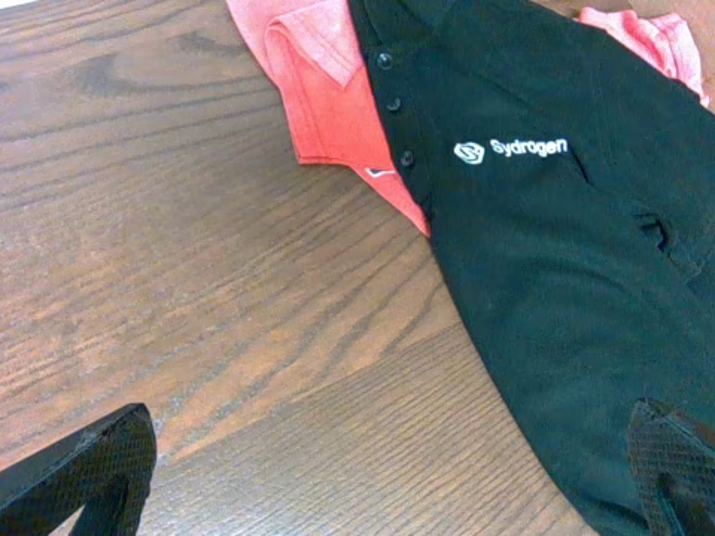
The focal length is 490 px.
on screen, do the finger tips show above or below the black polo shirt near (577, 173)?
below

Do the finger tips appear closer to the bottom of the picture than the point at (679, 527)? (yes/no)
no

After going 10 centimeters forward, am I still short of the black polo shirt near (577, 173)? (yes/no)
yes

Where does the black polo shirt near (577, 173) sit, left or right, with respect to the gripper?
right

